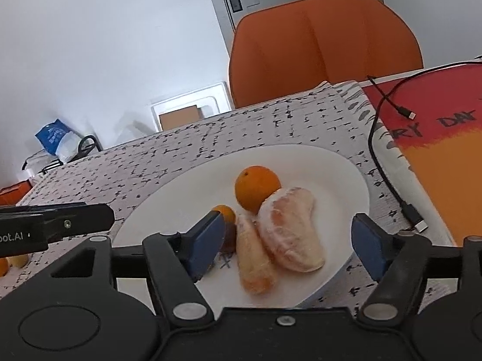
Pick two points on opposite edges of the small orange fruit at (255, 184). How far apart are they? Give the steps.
Real size ≈ 3.8 cm
Edges: (239, 203), (270, 169)
Apparent size = √((270 − 239)² + (203 − 169)²) = 46 px
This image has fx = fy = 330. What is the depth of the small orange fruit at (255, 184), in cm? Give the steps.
Distance = focal length × real size ÷ apparent size = 330 × 3.8 ÷ 46 = 27.3 cm
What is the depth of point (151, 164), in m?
0.444
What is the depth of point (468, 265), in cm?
6.9
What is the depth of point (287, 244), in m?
0.200
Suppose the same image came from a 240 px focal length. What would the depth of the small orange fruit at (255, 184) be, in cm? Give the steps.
Distance = focal length × real size ÷ apparent size = 240 × 3.8 ÷ 46 = 19.8 cm
